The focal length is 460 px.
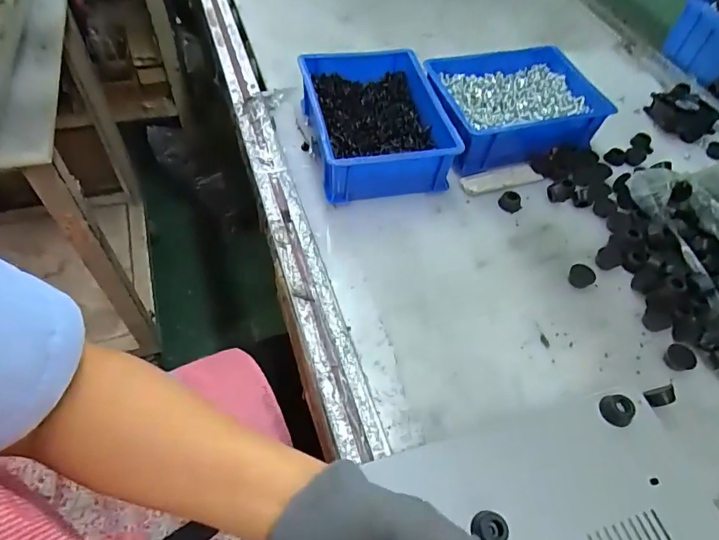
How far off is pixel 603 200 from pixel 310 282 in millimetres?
350

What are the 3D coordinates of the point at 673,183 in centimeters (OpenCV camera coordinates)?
(33.3, -9.1, 48.9)

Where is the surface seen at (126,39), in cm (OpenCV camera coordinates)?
(-56.7, -56.0, 112.0)

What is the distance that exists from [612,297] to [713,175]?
211 mm

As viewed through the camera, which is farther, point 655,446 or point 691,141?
point 691,141

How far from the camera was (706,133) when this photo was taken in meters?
0.606

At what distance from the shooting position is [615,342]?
1.414 ft

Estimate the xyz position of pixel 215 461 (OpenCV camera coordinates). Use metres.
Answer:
(-0.083, 0.110, 0.267)

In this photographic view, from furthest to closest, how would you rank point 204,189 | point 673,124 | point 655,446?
point 204,189 > point 673,124 > point 655,446

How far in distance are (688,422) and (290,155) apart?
0.473 meters

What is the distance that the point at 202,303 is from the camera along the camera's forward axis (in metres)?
1.293

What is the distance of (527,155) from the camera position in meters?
0.560

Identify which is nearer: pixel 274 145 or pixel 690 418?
pixel 690 418

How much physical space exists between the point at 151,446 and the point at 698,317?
18.88 inches

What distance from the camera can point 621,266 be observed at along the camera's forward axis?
0.473 m

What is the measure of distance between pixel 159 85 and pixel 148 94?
0.046 metres

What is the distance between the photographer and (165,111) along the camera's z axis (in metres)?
1.270

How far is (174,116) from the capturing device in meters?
1.280

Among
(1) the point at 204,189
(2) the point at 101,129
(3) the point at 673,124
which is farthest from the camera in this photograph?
(1) the point at 204,189

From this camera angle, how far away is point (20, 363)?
0.230 metres

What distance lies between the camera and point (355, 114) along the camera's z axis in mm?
587

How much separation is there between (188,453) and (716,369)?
45.1cm

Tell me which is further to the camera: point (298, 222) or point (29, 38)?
point (29, 38)
